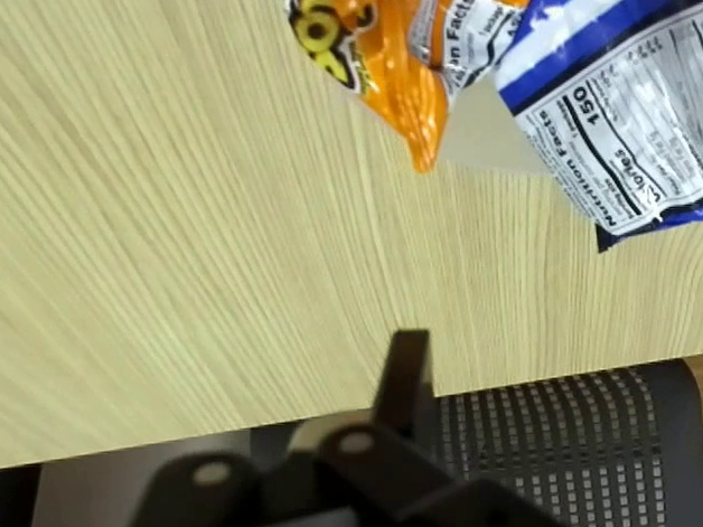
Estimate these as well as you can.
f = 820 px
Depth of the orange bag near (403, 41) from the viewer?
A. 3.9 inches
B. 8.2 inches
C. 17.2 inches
B. 8.2 inches

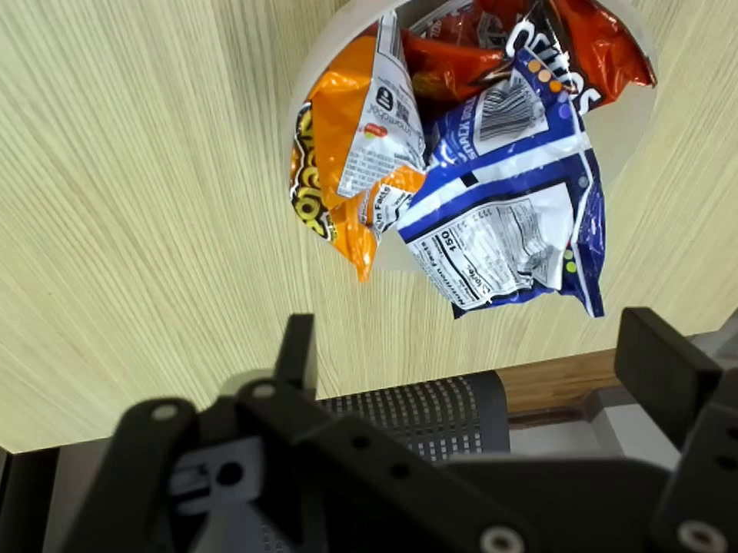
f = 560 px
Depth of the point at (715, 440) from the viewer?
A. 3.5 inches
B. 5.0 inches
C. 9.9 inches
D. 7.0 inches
A. 3.5 inches

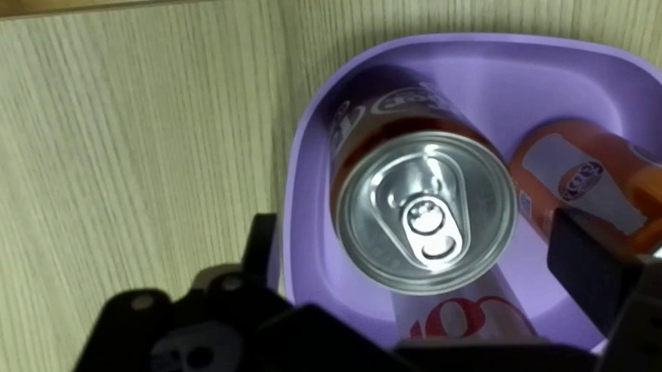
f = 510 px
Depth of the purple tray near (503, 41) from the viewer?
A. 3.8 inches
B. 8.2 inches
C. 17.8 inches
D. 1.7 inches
B. 8.2 inches

